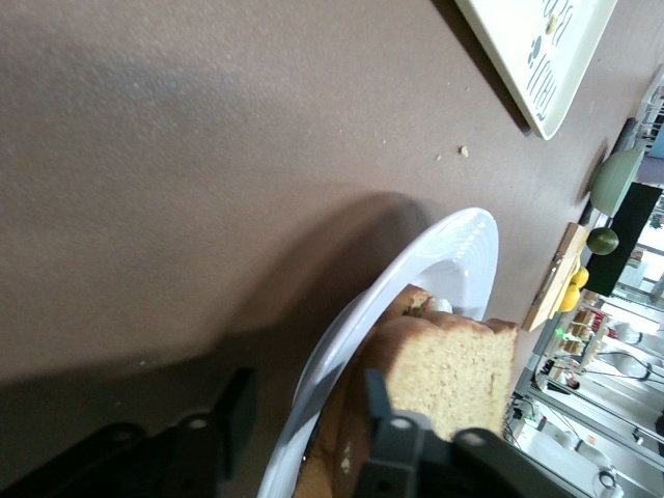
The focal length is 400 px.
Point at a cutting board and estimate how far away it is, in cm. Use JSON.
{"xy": [561, 269], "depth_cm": 85.3}
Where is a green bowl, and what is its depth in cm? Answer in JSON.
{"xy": [614, 175], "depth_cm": 74.2}
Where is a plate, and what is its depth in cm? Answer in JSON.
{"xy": [450, 259], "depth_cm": 21.5}
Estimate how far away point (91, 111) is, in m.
0.085
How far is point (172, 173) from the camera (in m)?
0.105
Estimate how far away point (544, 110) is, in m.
0.337
